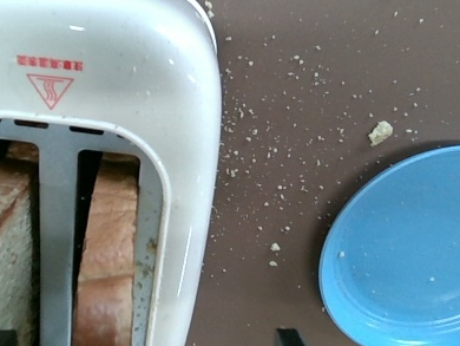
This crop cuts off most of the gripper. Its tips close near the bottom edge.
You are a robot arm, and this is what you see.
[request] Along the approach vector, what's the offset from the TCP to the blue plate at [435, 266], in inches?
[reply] 8.5in
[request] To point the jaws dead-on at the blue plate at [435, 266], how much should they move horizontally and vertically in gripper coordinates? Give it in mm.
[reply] Right: 229mm, down: 39mm
